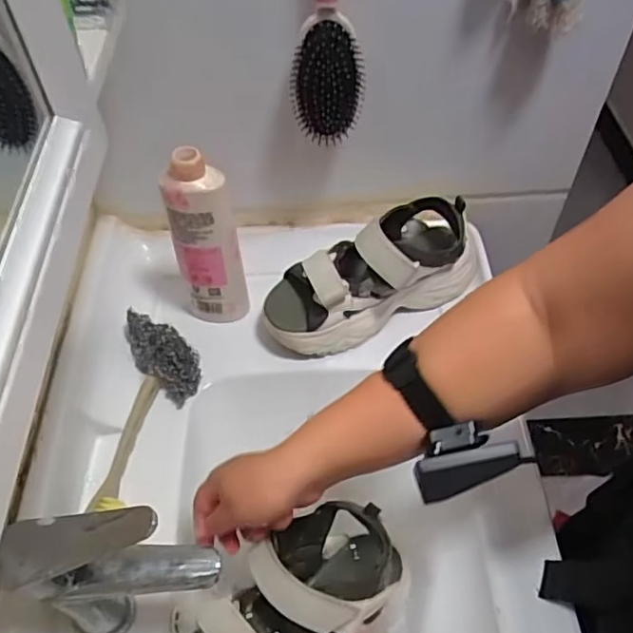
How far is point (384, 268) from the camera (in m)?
0.585
